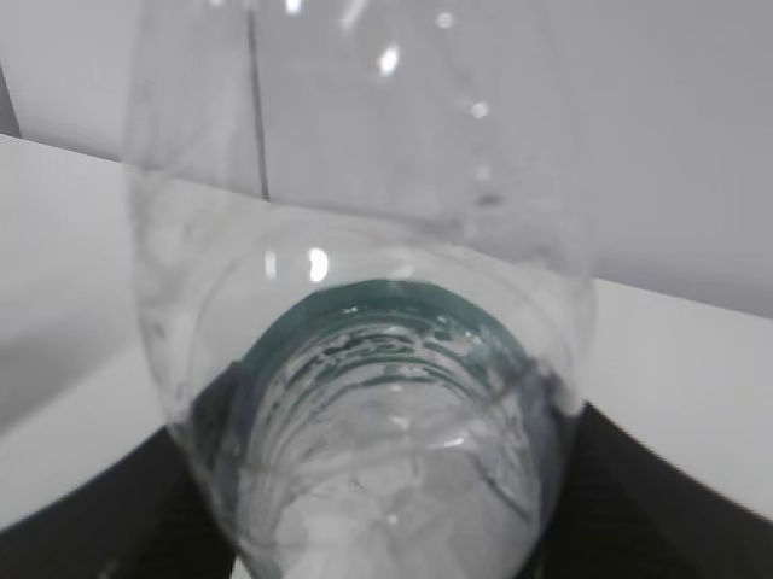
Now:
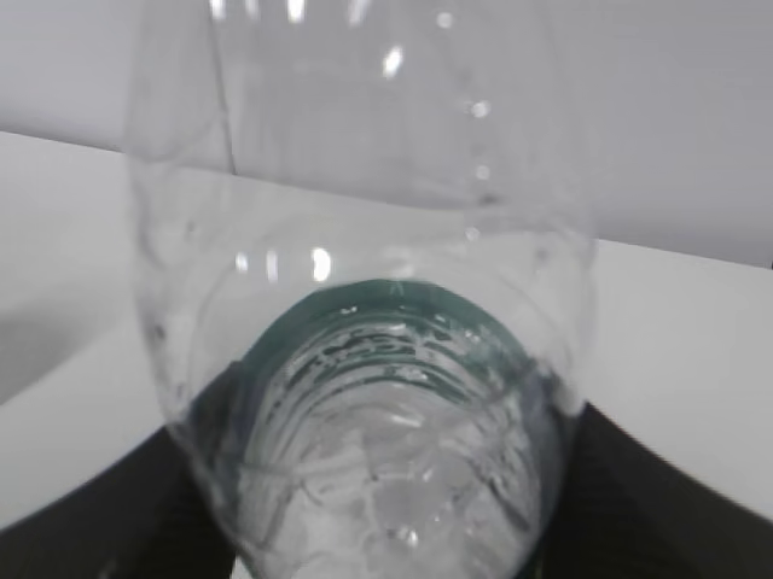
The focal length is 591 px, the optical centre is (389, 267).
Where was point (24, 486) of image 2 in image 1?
hidden
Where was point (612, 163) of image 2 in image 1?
[657, 212]
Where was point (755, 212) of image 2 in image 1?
out of view
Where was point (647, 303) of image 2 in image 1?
[692, 364]
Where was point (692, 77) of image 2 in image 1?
[747, 130]
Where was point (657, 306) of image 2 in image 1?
[702, 368]
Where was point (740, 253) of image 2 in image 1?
out of view
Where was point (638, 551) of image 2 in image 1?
on the gripper
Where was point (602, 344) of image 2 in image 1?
[644, 407]
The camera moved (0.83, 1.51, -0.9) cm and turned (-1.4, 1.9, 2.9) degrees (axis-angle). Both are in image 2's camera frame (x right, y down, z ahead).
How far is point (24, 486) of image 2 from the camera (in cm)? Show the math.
Same point in image 1: hidden, so can't triangulate
Depth by eye ≈ 24.6 cm
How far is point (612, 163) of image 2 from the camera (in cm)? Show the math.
Same point in image 1: (657, 212)
Lens distortion: small
Corrected for the turn = (657, 212) rotated by (1.4, -1.9, -2.9) degrees = (631, 185)
Shift in y = 185 − 163 = 22 px
Pixels from centre = 185 − 267 = -82 px
Depth = (focal length × move down − pixels from centre × move ahead) ÷ shift = (591 × 1.51 − (-82) × (-0.9)) ÷ 22 = (892.41 − 73.8) ÷ 22 = 818.61 ÷ 22 = 37.2 cm
